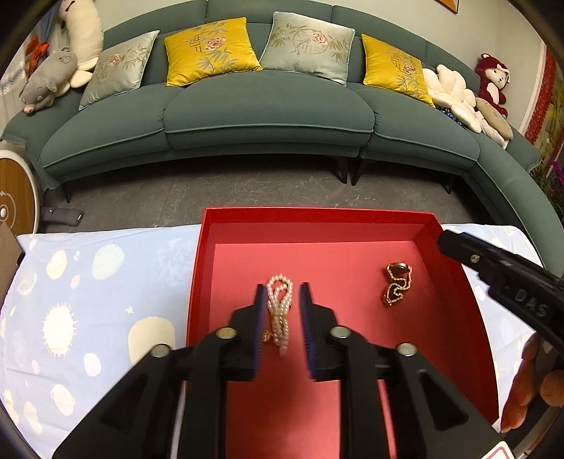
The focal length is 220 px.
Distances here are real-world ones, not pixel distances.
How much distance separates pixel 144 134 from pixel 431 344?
32.48 inches

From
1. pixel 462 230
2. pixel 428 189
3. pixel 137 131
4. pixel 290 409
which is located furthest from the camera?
pixel 428 189

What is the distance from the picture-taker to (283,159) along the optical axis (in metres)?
0.99

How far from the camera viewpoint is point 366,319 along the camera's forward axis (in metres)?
0.18

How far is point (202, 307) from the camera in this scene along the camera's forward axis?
147 mm

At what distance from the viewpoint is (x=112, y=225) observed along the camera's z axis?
0.68 m

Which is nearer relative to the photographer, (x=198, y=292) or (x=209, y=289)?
(x=198, y=292)

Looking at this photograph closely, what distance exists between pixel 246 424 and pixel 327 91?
2.862 feet

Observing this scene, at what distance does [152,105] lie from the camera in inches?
21.35

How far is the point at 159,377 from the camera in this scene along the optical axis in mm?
52

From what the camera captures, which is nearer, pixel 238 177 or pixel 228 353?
pixel 228 353

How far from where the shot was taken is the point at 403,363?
59 mm

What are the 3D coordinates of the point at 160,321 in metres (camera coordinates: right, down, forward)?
(-0.106, 0.072, 0.157)

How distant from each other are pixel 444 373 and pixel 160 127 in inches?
32.86

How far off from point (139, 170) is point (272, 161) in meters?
0.68

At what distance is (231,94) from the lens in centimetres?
57.8

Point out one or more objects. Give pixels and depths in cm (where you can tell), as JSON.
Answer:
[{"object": "green sofa", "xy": [268, 106], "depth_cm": 57.4}, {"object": "planet-print cloth", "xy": [88, 282]}, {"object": "pearl bracelet", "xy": [279, 311]}, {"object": "red tray", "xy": [317, 221], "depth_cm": 19.7}]

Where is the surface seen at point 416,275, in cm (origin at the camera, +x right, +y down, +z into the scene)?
(14.6, 4.1, 20.7)
